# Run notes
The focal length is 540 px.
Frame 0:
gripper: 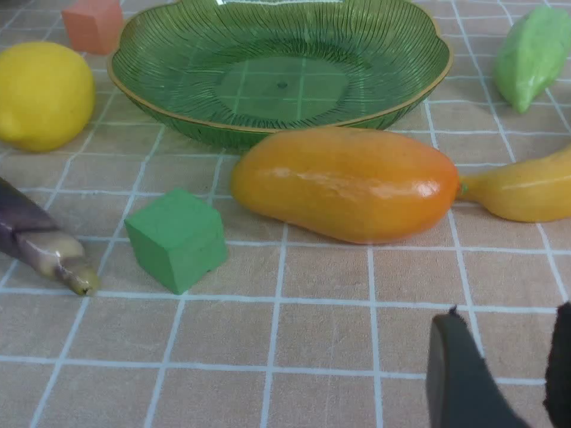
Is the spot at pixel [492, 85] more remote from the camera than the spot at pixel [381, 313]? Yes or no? yes
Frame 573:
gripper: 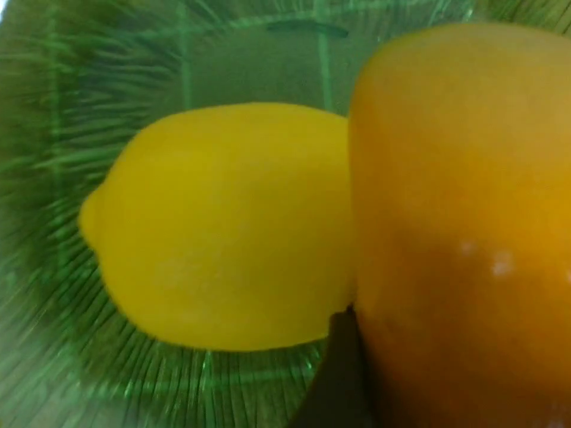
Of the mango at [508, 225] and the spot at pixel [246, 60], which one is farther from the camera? the spot at pixel [246, 60]
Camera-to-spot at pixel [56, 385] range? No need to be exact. 18 centimetres
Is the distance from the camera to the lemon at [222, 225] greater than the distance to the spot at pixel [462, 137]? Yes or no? yes
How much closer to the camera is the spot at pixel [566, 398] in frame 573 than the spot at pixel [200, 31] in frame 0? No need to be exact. 39 centimetres
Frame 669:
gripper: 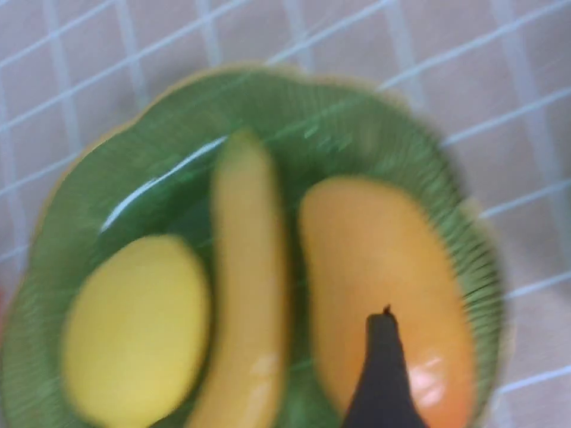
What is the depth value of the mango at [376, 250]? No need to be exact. 21 centimetres
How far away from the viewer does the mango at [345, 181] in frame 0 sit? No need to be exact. 27 centimetres
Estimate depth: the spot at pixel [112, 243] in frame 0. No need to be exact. 31 centimetres
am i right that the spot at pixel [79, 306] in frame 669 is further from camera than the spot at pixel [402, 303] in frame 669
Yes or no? yes
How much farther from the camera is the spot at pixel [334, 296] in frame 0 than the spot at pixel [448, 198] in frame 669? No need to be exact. 4 centimetres
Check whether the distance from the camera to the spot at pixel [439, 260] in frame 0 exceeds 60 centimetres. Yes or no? no
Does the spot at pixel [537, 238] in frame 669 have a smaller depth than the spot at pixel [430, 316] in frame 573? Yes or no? no
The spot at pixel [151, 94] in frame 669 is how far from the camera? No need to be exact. 33 centimetres
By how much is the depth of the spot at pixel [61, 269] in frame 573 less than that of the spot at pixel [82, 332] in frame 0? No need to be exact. 7 centimetres
